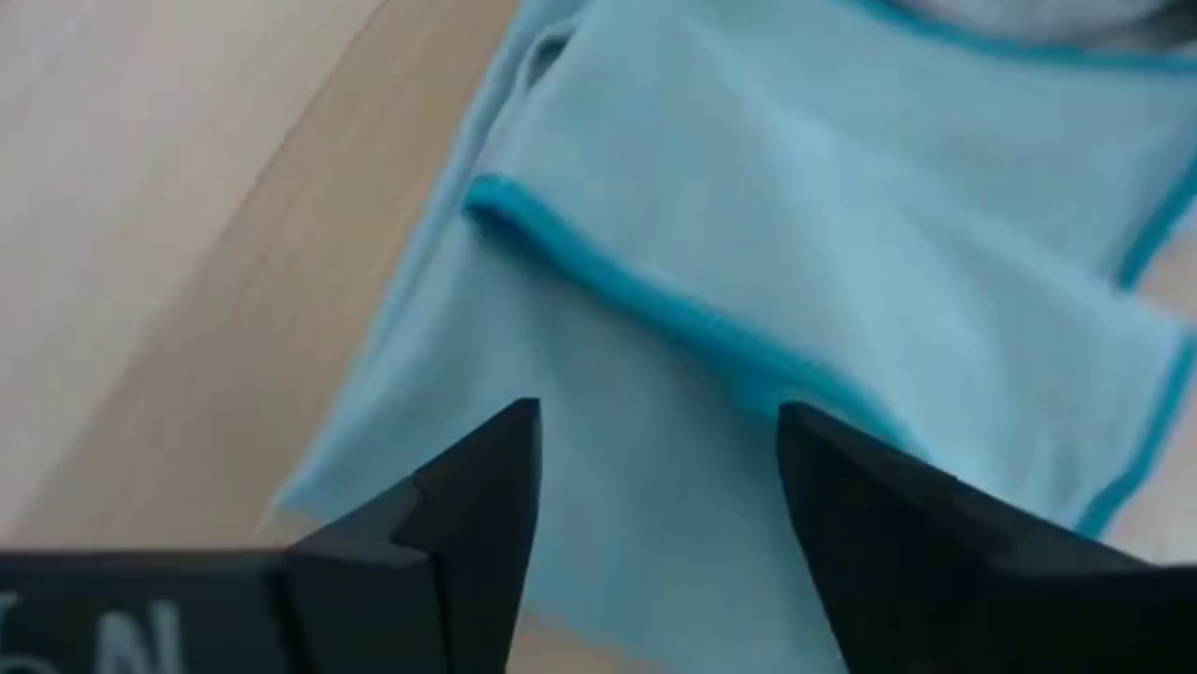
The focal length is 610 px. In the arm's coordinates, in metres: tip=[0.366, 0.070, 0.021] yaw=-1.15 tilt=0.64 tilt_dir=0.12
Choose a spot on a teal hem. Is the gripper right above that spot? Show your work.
Teal hem: at (1115, 495)
Spot straight below the gripper: (616, 452)
Error right in the image ≈ 0.126 m
Error up in the image ≈ -0.009 m
Image right, in the arm's axes = (cos(yaw), sin(yaw)) = (cos(-1.15), sin(-1.15)) = (0.408, -0.913)
Image up, in the arm's axes = (-sin(yaw), cos(yaw)) = (0.913, 0.408)
Move = error right × image right + error up × image up = 0.126 × (0.408, -0.913) + (-0.009) × (0.913, 0.408) = (0.043, -0.119) m
Target = tip + move = (0.366, 0.070) + (0.043, -0.119) = (0.409, -0.049) m
Distance to move = √(0.043² + (-0.119)²) = 0.127 m
Lined up (within 0.02 m)? 0.127 ≥ 0.02, so no
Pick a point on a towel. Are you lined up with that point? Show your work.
Towel: at (820, 205)
Spot straight below the gripper: (616, 452)
Error right in the image ≈ 0.049 m
Error up in the image ≈ 0.061 m
Image right, in the arm's axes = (cos(yaw), sin(yaw)) = (cos(-1.15), sin(-1.15)) = (0.408, -0.913)
Image up, in the arm's axes = (-sin(yaw), cos(yaw)) = (0.913, 0.408)
Move = error right × image right + error up × image up = 0.049 × (0.408, -0.913) + 0.061 × (0.913, 0.408) = (0.076, -0.020) m
Target = tip + move = (0.366, 0.070) + (0.076, -0.020) = (0.442, 0.050) m
Distance to move = √(0.076² + (-0.020)²) = 0.079 m
Lined up (within 0.02 m)? 0.079 ≥ 0.02, so no
